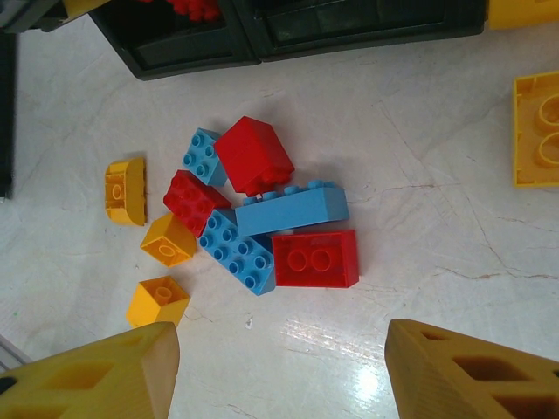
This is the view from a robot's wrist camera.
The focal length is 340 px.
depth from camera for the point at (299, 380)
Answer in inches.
9.3
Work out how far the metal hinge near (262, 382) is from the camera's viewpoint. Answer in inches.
no metal hinge in this image
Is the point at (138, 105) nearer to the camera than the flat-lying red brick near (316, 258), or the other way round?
flat-lying red brick near (316, 258)
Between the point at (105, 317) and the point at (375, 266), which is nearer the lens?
point at (375, 266)
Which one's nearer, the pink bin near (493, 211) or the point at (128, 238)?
not in the image
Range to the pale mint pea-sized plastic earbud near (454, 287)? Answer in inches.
not visible
